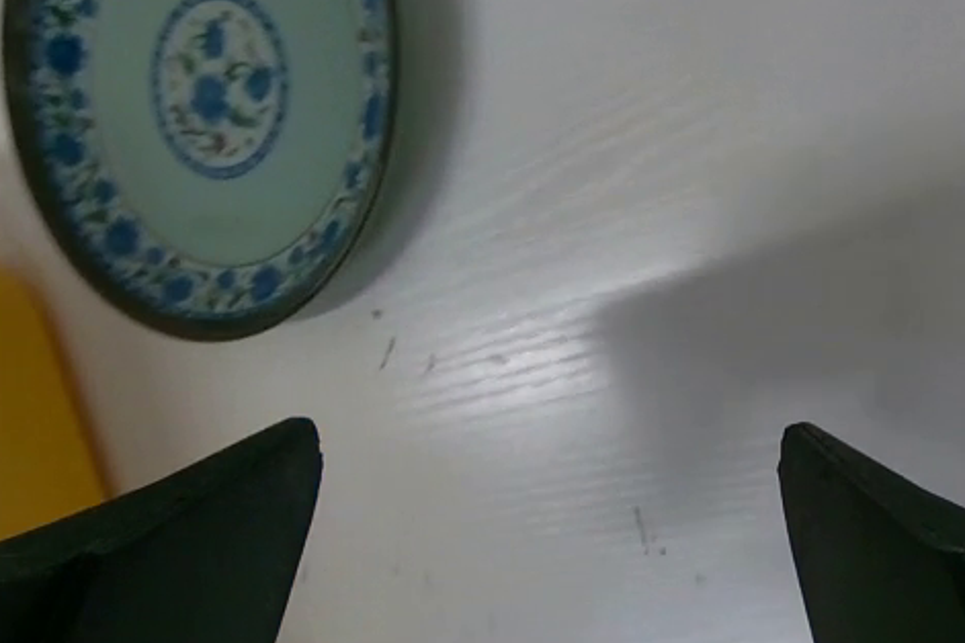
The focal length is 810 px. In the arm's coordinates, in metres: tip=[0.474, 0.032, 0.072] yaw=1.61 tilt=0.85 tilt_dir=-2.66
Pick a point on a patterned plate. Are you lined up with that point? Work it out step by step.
Patterned plate: at (201, 23)
Spot straight below the gripper: (642, 394)
Offset right in the image ≈ -0.131 m
Offset up in the image ≈ 0.098 m
Image right, in the arm's axes = (cos(yaw), sin(yaw)) = (cos(1.61), sin(1.61)) = (-0.039, 0.999)
Image up, in the arm's axes = (-sin(yaw), cos(yaw)) = (-0.999, -0.039)
Move = offset right · image right + offset up · image up = -0.131 · (-0.039, 0.999) + 0.098 · (-0.999, -0.039) = (-0.093, -0.135) m
Target = tip + move = (0.474, 0.032) + (-0.093, -0.135) = (0.381, -0.103) m
Distance to move = √((-0.093)² + (-0.135)²) = 0.164 m
Lined up (within 0.02 m)? 0.164 ≥ 0.02, so no
